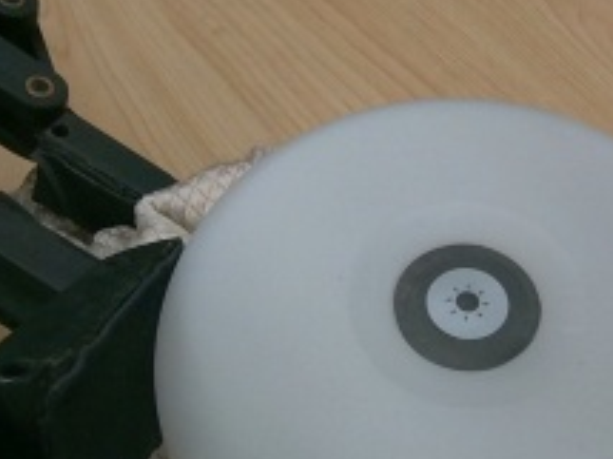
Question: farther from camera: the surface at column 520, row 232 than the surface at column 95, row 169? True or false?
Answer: false

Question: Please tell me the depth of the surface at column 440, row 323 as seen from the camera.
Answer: Close to 7.0cm.

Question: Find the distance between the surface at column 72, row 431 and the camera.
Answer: 6.5cm or so.

